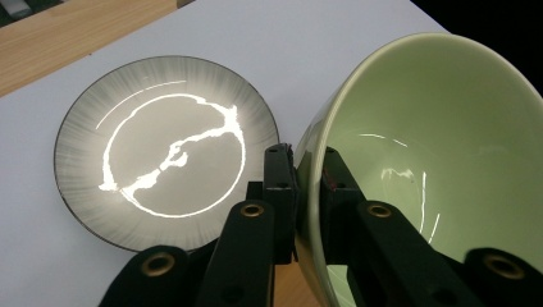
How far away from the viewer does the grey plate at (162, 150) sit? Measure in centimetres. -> Around 25.5 centimetres.
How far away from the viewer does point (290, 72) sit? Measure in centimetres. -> Around 32.1 centimetres.
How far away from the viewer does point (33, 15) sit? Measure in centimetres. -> Around 31.3 centimetres.
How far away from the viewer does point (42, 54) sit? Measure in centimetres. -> Around 29.7 centimetres.
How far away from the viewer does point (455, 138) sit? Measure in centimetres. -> Around 13.6 centimetres.
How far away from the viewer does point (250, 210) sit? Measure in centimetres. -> Around 7.3 centimetres.
